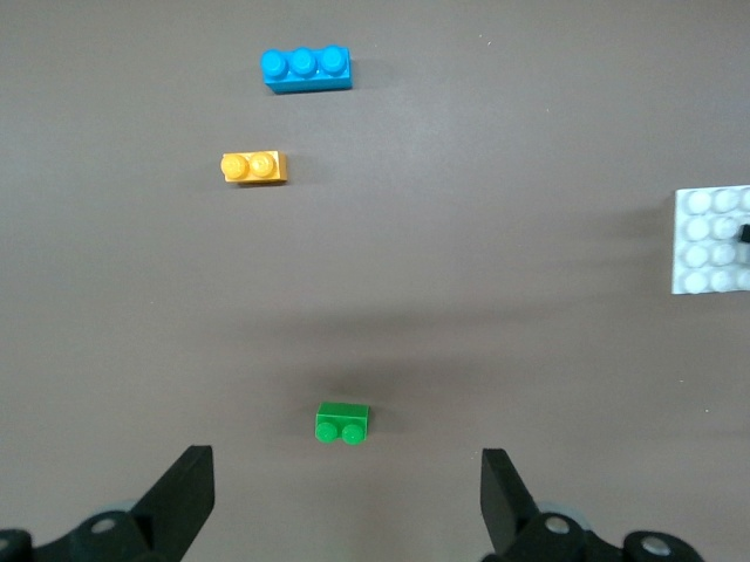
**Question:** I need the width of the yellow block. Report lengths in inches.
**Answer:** 1.3 inches

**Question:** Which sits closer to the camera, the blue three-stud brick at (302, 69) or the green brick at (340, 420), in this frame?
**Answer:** the blue three-stud brick

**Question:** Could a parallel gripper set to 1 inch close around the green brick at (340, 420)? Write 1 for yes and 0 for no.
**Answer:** 0

